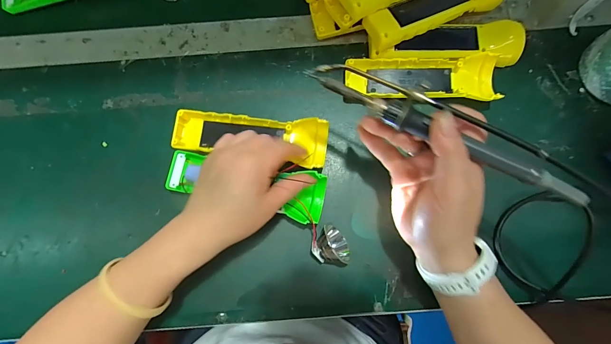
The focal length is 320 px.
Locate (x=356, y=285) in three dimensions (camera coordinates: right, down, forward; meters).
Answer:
(0.053, 0.119, 0.330)

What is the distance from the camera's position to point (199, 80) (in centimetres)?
36.3

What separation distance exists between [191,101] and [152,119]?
0.047 metres

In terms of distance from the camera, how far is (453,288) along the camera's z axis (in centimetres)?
24.8

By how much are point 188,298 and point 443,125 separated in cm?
29.0

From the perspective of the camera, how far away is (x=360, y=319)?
0.448 metres

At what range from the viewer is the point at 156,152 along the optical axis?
349 mm

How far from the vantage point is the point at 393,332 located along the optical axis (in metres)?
0.450

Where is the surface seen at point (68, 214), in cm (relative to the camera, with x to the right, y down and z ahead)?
(-25.6, 4.6, 34.1)

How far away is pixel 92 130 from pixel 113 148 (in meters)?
0.033

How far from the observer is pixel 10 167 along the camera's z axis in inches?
13.54

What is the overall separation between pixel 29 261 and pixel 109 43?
0.255 meters

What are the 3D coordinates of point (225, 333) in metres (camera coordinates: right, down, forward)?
(-0.100, 0.203, 0.397)

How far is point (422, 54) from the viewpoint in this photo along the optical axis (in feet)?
1.132

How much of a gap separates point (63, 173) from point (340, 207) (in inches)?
12.12

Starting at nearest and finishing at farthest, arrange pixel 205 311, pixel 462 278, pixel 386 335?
pixel 462 278 < pixel 205 311 < pixel 386 335

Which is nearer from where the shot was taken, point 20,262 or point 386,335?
point 20,262

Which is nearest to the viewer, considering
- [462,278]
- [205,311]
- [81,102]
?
[462,278]

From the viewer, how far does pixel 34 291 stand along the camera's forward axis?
0.329 meters

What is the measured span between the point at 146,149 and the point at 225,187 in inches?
6.05

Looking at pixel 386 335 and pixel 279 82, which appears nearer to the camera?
pixel 279 82

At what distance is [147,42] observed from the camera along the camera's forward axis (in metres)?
0.371
